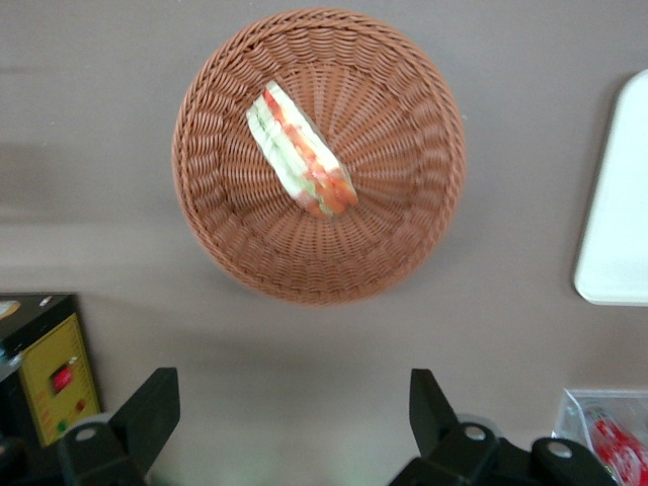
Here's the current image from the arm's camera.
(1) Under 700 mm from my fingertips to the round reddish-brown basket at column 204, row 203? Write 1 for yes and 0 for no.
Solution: 1
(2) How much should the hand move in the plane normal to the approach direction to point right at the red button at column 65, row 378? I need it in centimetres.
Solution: 30 cm left, then 15 cm down
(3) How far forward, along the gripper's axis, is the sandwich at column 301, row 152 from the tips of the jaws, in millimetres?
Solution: 189 mm
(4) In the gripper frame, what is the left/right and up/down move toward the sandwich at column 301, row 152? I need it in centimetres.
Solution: 1 cm left, then 10 cm up
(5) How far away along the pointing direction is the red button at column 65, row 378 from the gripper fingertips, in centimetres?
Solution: 29 cm
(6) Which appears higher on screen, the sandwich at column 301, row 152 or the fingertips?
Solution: the sandwich at column 301, row 152
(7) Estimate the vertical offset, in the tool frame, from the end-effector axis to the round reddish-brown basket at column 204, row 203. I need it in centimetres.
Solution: 6 cm up
